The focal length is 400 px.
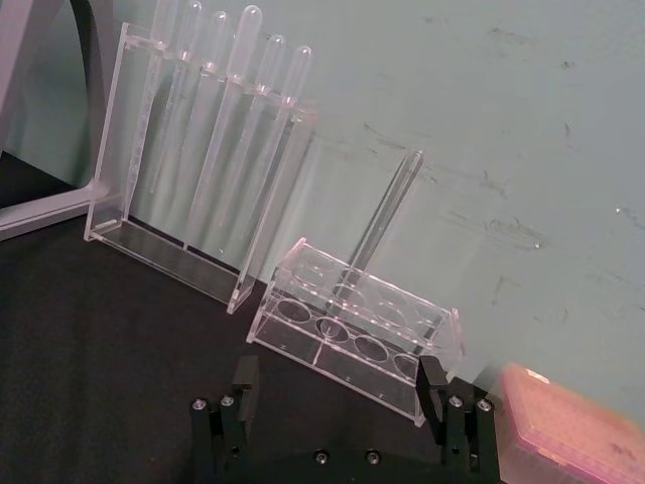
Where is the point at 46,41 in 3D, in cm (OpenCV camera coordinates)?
(-27.5, -20.2, 39.6)

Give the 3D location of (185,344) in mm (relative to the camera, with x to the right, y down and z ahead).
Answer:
(-99, 75, 291)

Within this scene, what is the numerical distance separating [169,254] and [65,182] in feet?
0.567

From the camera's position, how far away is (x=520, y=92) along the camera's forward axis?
0.303 m

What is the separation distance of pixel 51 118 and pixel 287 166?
0.912 ft

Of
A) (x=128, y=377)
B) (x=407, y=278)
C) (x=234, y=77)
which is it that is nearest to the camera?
(x=128, y=377)

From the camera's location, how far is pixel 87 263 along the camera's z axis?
12.87 inches

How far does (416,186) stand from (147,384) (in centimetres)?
25.6

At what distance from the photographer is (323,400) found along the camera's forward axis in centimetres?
29.5

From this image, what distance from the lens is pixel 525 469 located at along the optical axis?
28.1 cm

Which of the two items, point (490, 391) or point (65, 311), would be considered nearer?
point (65, 311)

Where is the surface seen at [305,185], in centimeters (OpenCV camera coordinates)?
(-1.3, -5.3, 37.0)

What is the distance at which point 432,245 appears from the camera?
1.169ft

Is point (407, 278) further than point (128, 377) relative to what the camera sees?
Yes

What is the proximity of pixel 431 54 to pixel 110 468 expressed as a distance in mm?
344

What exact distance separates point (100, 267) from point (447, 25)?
1.112 ft

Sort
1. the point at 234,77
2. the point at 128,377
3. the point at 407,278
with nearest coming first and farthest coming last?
the point at 128,377, the point at 234,77, the point at 407,278

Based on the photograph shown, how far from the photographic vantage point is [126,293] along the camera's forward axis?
31.3 cm

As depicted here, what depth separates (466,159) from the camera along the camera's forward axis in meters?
0.328

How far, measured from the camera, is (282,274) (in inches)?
12.68

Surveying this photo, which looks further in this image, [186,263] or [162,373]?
[186,263]

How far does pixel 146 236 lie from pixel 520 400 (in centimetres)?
35.8

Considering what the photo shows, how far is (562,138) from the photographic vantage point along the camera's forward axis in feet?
1.001
